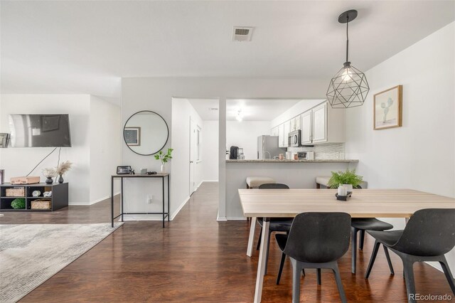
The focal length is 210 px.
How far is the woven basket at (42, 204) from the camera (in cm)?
413.7
